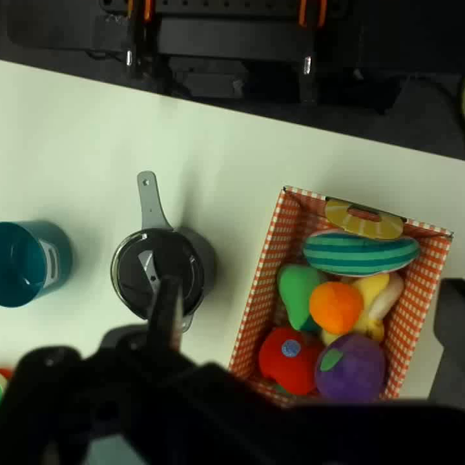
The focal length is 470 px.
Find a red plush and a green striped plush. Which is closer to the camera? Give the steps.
Red plush: pixel (289, 361), depth: about 55.2 cm
Green striped plush: pixel (361, 252), depth: about 47.9 cm
Compare the depths: 47.9 < 55.2
Closer to the camera: green striped plush
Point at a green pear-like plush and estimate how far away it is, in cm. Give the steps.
Pixel: (298, 294)
Opposite edges: (291, 326), (305, 265)
Apparent span = sqrt((305 - 291)^2 + (326 - 265)^2) = 63 px
Physical span: about 7.3 cm
Depth = focal length * physical span / apparent span = 470 * 7.3 / 63 = 54.5 cm
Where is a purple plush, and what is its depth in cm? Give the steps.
Pixel: (354, 372)
Opposite edges: (315, 368), (387, 368)
Apparent span = 387 - 315 = 72 px
Physical span: about 7.7 cm
Depth = focal length * physical span / apparent span = 470 * 7.7 / 72 = 50.3 cm
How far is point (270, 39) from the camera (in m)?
0.552
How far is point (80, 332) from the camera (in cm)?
70.3
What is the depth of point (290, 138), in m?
0.606
